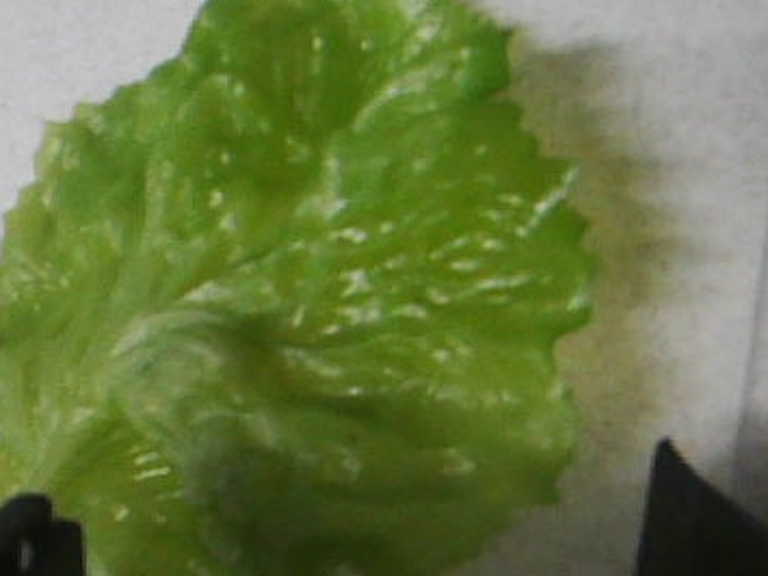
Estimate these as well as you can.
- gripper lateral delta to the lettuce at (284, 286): 1.0 centimetres left
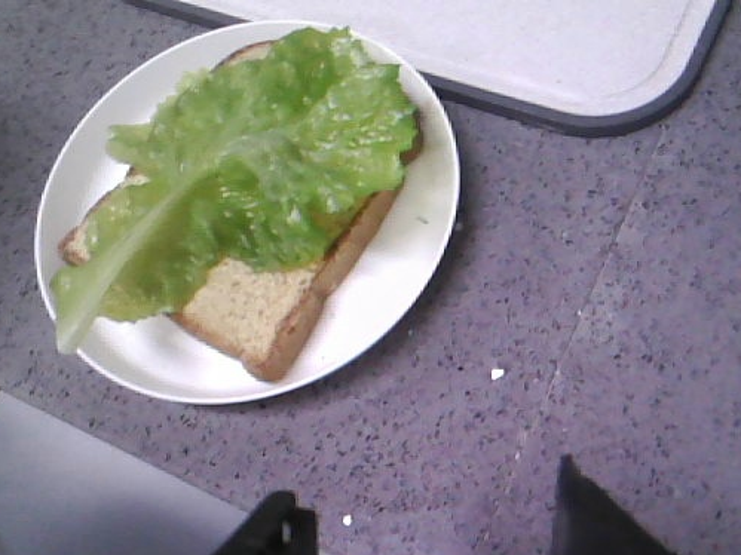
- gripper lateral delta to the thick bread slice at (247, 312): 7.0 centimetres left
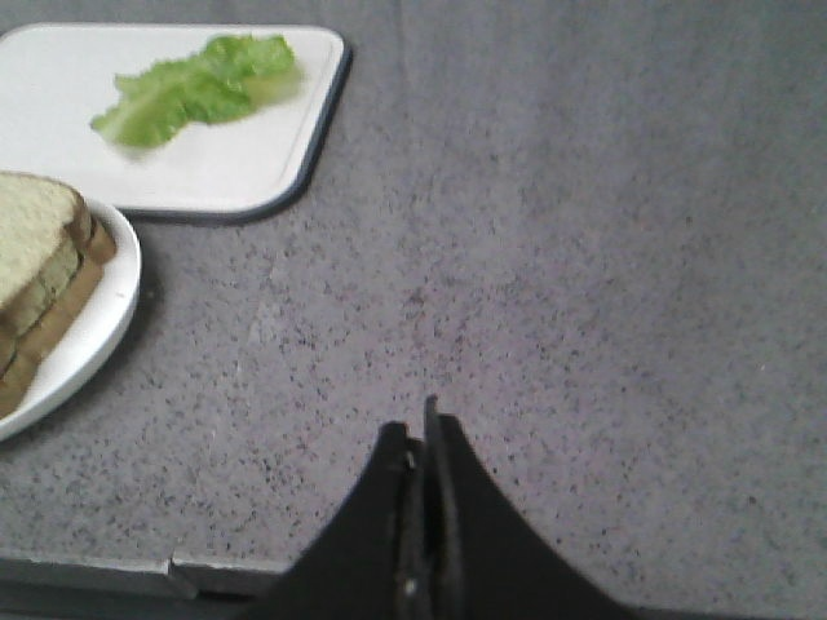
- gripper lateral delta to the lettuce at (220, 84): 13.8 centimetres left
